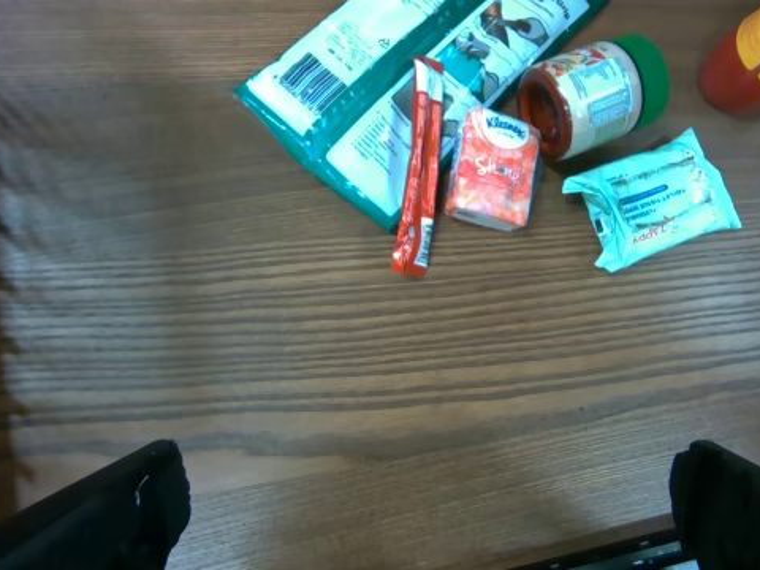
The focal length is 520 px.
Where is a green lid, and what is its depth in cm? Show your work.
Location: (642, 48)
Endpoints: (634, 35), (656, 119)
Apparent size = √((656 - 634)² + (119 - 35)²) = 87 px
True size ≈ 5.8 cm
Depth = focal length · true size / apparent size = 520 · 5.8 / 87 = 34.7 cm
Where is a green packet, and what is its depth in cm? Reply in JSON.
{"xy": [328, 95], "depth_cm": 34.5}
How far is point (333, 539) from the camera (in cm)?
32.2
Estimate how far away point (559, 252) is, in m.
0.377
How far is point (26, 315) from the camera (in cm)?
30.9
